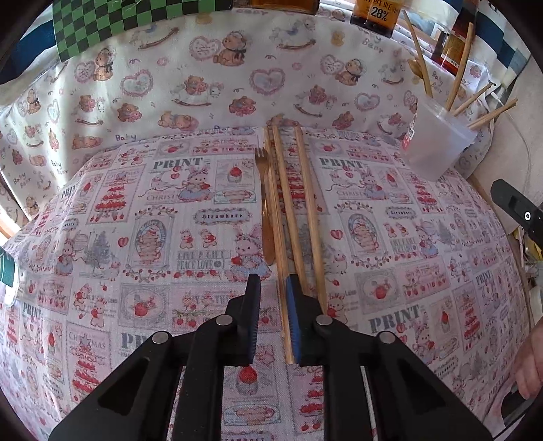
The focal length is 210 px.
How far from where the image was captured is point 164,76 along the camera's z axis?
0.142m

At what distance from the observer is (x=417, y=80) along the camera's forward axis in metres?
0.173

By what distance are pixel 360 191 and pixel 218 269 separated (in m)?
0.152

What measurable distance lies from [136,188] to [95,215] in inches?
1.99

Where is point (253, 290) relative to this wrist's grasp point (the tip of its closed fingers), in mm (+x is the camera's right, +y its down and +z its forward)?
(-8, -4, -34)

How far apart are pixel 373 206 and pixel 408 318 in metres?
0.109

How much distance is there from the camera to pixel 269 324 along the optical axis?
0.401ft

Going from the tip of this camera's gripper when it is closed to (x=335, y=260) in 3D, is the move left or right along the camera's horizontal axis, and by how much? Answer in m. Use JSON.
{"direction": "right", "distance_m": 0.050}

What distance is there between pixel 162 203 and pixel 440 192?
13.24 inches

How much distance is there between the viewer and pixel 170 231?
0.490ft

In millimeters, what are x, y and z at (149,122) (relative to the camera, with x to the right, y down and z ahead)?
(-140, -120, 190)

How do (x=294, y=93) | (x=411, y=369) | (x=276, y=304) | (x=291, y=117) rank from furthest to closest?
1. (x=291, y=117)
2. (x=294, y=93)
3. (x=276, y=304)
4. (x=411, y=369)

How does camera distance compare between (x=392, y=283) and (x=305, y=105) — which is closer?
(x=392, y=283)

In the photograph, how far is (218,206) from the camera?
16.6cm

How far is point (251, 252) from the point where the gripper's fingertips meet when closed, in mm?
27

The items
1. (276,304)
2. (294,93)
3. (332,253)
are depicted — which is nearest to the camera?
(276,304)

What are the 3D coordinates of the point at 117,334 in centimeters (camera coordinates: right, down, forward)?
(-10.7, 7.5, 10.2)

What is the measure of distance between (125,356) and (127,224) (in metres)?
0.107

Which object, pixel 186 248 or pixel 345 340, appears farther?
pixel 186 248

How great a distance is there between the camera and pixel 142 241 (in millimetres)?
142

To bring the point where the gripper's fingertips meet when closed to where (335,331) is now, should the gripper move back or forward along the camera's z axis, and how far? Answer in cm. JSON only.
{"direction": "back", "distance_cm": 6.3}

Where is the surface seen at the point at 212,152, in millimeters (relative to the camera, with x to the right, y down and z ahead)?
(-60, -76, 201)

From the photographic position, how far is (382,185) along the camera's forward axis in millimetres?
203

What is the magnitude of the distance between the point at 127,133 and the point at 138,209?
0.120m

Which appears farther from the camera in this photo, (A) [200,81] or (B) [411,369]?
(A) [200,81]

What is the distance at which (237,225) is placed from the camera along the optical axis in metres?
0.158

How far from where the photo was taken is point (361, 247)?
15.9 cm
